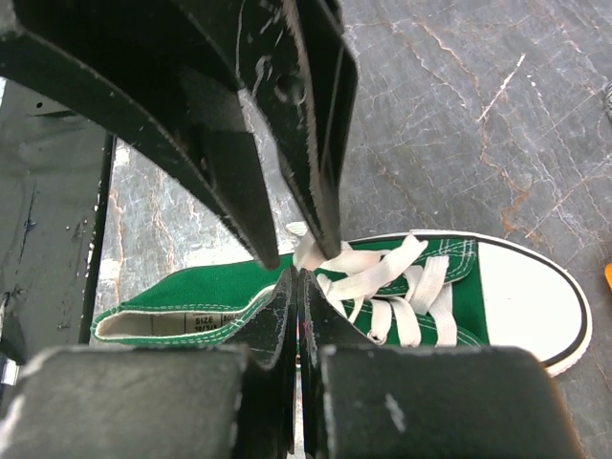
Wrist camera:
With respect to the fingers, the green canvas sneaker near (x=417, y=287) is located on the right.
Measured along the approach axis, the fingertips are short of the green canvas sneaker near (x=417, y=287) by 2.0 centimetres.
